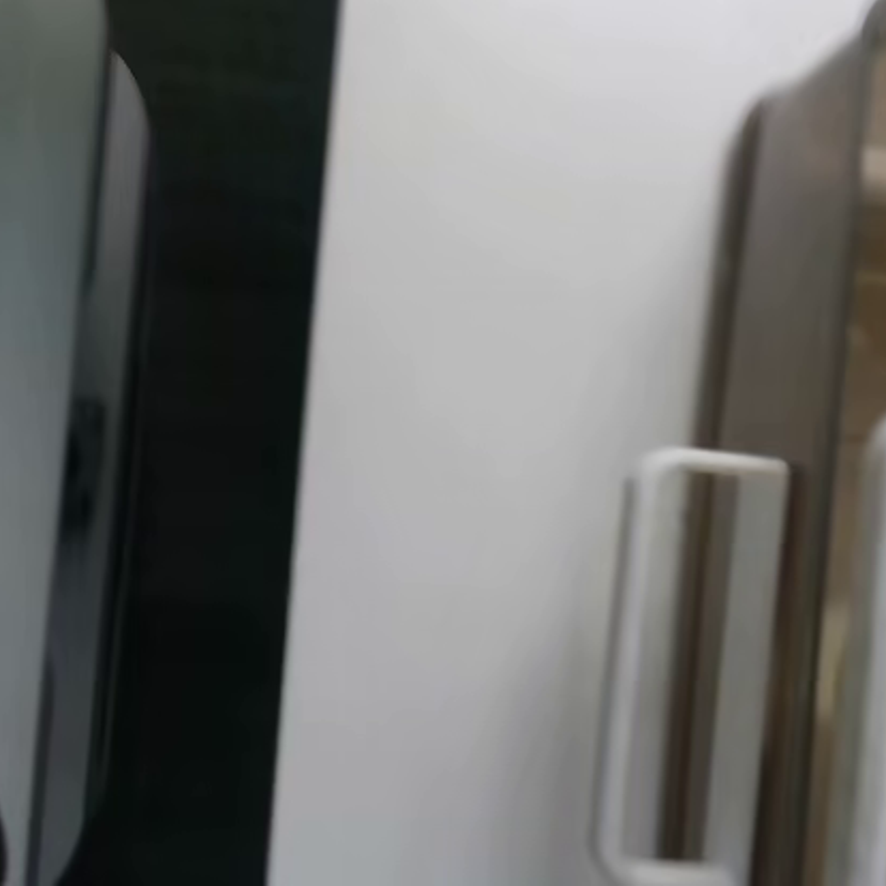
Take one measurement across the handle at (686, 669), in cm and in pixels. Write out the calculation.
True size ≈ 3.6 cm
Opposite edges: (611, 662), (767, 677)
Apparent size = √((767 - 611)² + (677 - 662)²) = 157 px
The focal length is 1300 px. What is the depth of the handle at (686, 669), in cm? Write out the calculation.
Depth = focal length · true size / apparent size = 1300 · 3.6 / 157 = 29.8 cm
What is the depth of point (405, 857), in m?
0.35
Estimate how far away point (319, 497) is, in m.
0.35
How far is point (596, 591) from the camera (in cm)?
35.8
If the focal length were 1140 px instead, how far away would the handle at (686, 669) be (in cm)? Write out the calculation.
Depth = focal length · true size / apparent size = 1140 · 3.6 / 157 = 26.1 cm
